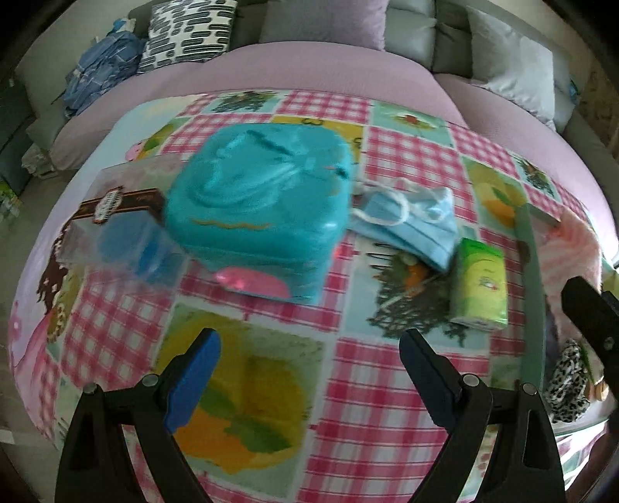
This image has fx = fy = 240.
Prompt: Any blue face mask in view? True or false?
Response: true

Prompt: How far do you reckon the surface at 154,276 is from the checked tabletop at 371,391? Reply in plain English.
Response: Roughly 169 millimeters.

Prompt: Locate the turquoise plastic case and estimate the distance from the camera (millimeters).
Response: 263,209, 83 millimeters

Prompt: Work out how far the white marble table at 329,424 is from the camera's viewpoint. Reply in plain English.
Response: I can't find the white marble table in this picture.

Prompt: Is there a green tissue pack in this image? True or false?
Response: true

